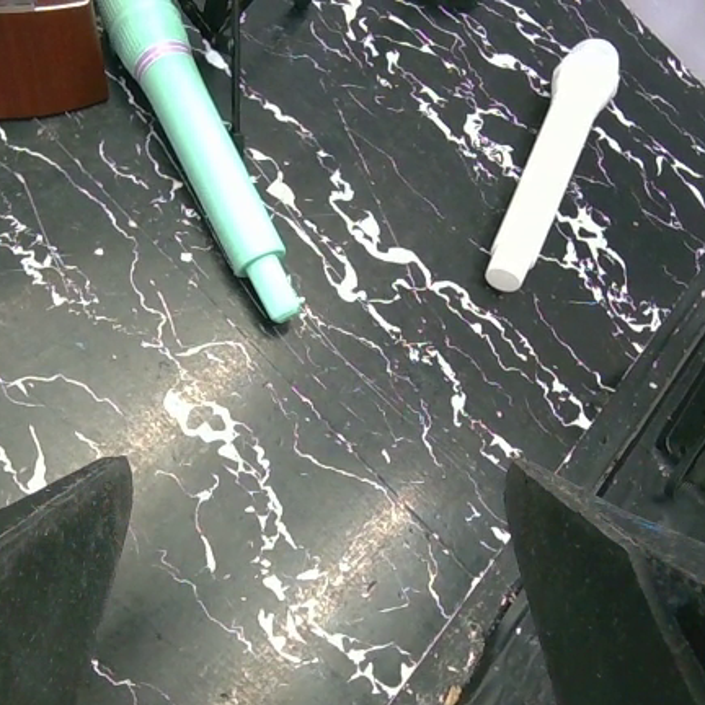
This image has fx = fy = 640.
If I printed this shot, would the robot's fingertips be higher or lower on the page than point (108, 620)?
The robot's fingertips are higher in the shot.
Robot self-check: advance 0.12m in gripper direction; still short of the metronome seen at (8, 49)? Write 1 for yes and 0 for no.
1
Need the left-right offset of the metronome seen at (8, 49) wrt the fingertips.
Best guess: 0.16m to the left.
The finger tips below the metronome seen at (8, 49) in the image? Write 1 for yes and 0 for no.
1.
